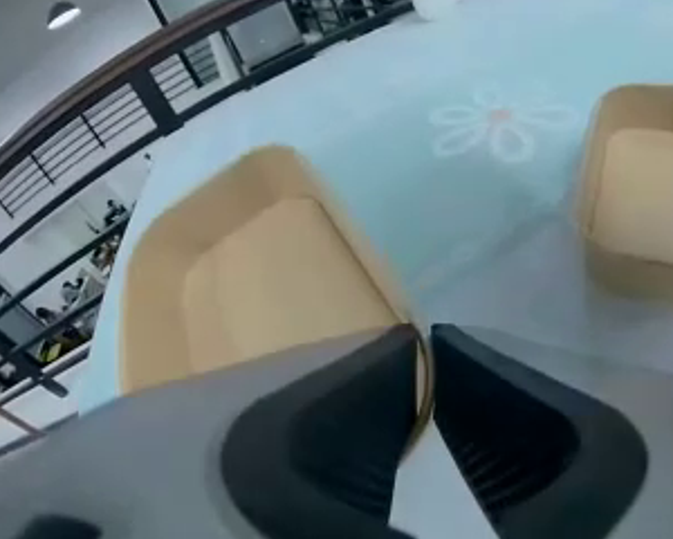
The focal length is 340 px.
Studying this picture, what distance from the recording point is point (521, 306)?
0.173 meters

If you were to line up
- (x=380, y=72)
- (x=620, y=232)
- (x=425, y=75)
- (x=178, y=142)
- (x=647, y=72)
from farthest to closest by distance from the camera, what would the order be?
(x=178, y=142) → (x=380, y=72) → (x=425, y=75) → (x=647, y=72) → (x=620, y=232)

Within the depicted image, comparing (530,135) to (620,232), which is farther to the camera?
(530,135)

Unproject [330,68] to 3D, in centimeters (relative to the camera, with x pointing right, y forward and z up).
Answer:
(-2.7, 61.9, 40.6)

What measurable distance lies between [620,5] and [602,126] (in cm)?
44.0

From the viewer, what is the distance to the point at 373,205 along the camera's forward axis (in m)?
0.283

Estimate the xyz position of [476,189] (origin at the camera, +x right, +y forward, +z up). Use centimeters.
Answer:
(10.6, 23.8, 5.7)

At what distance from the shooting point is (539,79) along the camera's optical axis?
0.287 meters

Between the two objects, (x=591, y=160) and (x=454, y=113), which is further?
(x=454, y=113)

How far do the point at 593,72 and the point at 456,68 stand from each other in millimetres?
192

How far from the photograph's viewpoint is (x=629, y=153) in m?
0.174

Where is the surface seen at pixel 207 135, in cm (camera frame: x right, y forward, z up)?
(-26.8, 64.3, 25.0)

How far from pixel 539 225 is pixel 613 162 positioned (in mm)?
77

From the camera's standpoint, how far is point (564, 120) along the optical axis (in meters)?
0.233

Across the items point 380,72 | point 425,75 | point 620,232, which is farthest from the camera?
point 380,72

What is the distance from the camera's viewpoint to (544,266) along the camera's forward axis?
17.8 cm

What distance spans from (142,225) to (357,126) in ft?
1.105

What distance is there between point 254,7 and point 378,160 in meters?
0.748

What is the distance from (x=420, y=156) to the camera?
29.6 cm

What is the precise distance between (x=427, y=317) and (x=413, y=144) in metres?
0.191

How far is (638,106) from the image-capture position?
163 mm

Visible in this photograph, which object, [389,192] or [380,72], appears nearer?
[389,192]

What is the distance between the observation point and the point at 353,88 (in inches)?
19.13
